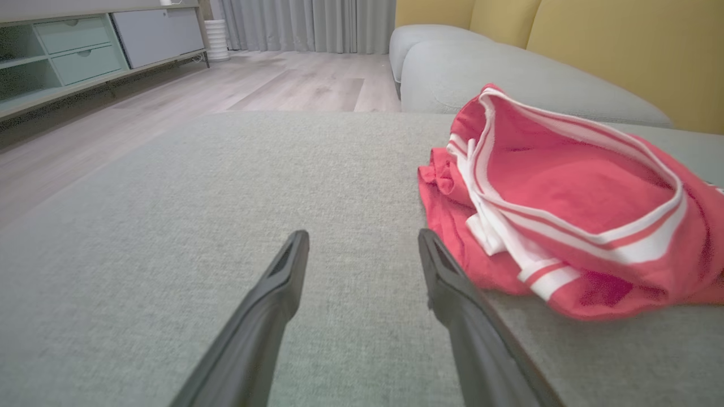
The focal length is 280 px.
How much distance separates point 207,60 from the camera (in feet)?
8.20

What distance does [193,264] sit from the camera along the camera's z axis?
0.17m

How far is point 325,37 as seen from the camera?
3.20 metres

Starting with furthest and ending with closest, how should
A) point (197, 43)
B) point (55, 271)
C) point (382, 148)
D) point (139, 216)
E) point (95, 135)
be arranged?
point (197, 43), point (95, 135), point (382, 148), point (139, 216), point (55, 271)

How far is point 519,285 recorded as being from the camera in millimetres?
150

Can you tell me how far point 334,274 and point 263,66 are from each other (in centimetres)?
292.5

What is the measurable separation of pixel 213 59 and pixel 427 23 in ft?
6.79

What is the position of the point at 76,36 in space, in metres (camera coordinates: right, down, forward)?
(-1.500, -0.944, 1.343)

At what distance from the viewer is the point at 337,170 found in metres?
0.25

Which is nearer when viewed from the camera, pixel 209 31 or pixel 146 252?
pixel 146 252

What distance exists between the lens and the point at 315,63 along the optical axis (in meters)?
2.70

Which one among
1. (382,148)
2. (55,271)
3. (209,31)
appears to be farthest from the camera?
(209,31)

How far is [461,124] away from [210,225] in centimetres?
20.4

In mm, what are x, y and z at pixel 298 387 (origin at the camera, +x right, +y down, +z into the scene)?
(-29, 79, 125)

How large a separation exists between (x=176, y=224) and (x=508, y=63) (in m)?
0.92

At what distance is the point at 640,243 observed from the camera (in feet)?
0.36

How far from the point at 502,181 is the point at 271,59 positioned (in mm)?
3274

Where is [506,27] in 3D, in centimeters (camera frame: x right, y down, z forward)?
(83.2, -108.4, 155.1)

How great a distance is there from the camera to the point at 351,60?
9.249 ft

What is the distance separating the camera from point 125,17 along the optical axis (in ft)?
5.23

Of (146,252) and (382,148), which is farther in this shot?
(382,148)

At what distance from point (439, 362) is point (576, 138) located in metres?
0.18

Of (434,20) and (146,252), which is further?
(434,20)
